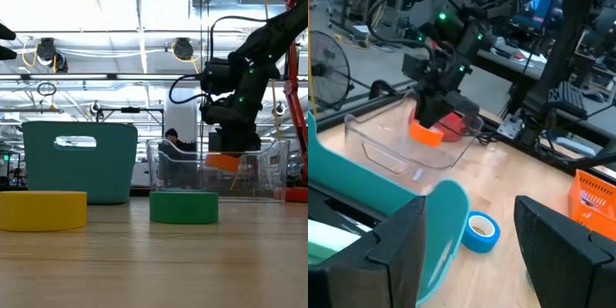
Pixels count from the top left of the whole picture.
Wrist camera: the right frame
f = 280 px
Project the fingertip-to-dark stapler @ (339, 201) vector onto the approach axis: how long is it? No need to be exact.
Roughly 217 mm.
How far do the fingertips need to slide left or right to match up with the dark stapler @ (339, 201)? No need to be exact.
Roughly 144 mm to the left for the dark stapler @ (339, 201).
